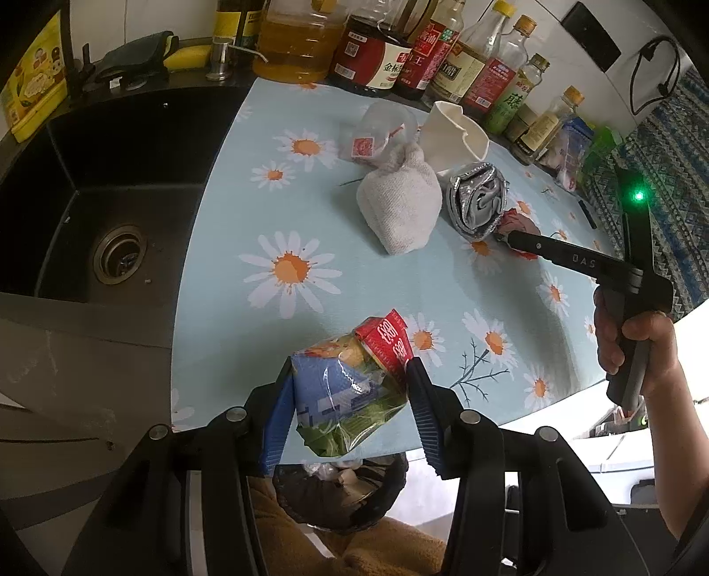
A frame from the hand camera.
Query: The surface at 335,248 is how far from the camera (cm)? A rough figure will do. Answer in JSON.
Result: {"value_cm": 20}
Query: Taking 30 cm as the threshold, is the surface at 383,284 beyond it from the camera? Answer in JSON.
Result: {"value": false}
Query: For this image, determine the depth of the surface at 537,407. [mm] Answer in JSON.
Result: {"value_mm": 202}
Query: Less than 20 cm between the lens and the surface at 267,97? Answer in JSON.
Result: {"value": false}
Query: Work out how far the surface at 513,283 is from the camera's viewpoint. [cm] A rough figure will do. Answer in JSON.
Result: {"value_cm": 25}
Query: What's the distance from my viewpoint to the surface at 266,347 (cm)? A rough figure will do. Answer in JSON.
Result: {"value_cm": 15}
